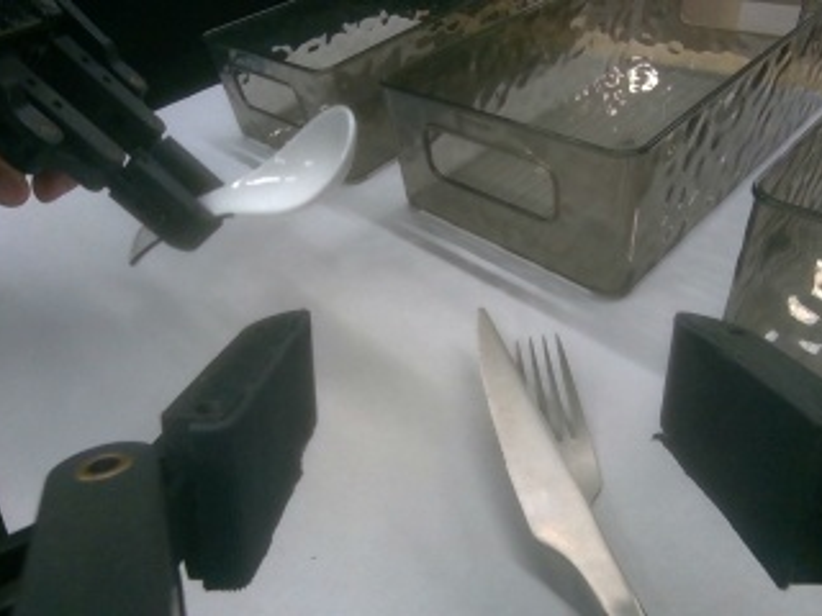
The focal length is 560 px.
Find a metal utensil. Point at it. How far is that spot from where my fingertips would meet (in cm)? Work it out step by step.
Where the fingertips would meet: at (482, 340), depth ≈ 11.2 cm
Metal utensil: at (558, 514), depth ≈ 17.3 cm
Ahead = object depth - fingertip depth = 17.3 - 11.2 = 6.1 cm
Right of the fingertips ≈ 2.8 cm
Down from the fingertips ≈ 5.8 cm
Straight-line distance = √(ahead² + right² + down²) = √(6.1² + 2.8² + 5.8²) = 8.9 cm
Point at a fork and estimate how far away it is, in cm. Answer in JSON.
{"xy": [553, 391], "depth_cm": 22.6}
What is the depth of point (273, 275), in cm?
31.1
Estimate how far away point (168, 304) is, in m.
0.31
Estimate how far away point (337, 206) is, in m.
0.35
